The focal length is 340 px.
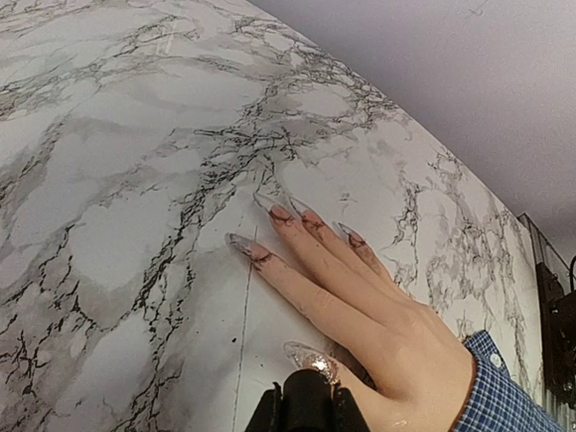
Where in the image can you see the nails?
[270, 204]

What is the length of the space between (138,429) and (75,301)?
0.059m

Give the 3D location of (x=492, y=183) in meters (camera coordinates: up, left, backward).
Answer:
(0.055, -0.323, -0.463)

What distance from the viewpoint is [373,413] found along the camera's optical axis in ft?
0.423

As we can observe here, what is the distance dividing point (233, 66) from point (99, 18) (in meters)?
0.147

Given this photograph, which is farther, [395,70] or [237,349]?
[395,70]

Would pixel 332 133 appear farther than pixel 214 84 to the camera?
Yes

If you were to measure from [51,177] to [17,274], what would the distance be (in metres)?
0.057

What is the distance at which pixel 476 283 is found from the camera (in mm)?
262

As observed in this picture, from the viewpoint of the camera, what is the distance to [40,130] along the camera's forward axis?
0.159 metres

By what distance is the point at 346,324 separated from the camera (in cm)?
15.2

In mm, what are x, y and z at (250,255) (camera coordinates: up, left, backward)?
(-20, 19, -166)

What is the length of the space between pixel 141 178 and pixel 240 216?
0.061 metres

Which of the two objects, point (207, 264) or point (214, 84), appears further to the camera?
point (214, 84)

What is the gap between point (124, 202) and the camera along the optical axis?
0.528 ft

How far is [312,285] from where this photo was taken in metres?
0.162

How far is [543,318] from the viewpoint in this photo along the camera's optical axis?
0.969 ft

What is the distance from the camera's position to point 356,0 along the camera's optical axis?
419mm
